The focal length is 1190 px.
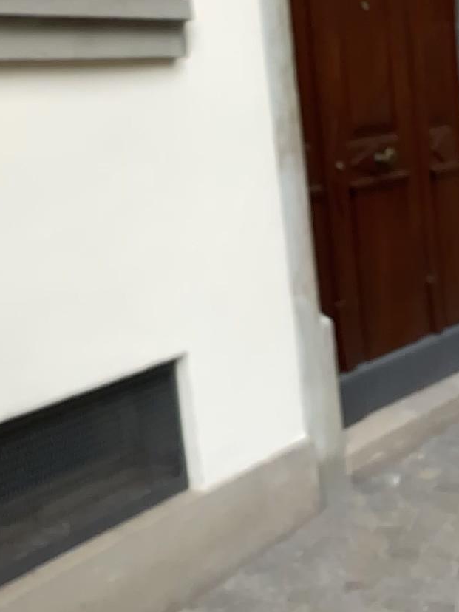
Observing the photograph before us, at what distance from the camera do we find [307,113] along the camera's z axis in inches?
158

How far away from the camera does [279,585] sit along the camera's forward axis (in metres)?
3.08

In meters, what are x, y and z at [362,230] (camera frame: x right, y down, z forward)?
(0.47, -0.27, 4.22)

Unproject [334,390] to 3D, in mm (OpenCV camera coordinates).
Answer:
(358, 286, 4068)

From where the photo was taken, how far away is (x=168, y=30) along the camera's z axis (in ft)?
9.86

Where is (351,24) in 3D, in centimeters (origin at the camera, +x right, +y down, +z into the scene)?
(43, -100, 418)

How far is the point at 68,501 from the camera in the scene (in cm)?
289

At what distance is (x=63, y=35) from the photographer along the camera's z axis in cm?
269

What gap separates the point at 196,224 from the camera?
10.4 ft

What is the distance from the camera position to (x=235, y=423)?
3347 mm

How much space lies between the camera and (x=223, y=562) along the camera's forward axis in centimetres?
322

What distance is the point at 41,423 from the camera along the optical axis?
2.75 meters
